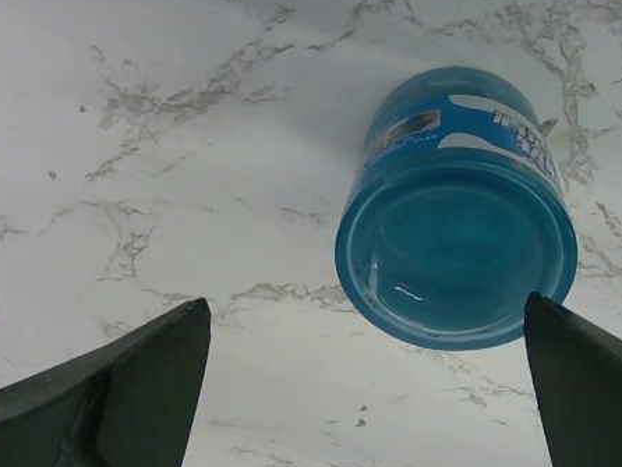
The spot at pixel (431, 441) and the glossy round tape roll seen at (455, 216) differ in depth, and the closer of them is the glossy round tape roll seen at (455, 216).
Given the spot at pixel (618, 443) and the spot at pixel (596, 77), the farther one from the lens is the spot at pixel (596, 77).
The camera is separated from the spot at pixel (162, 448) by 11.8 cm.
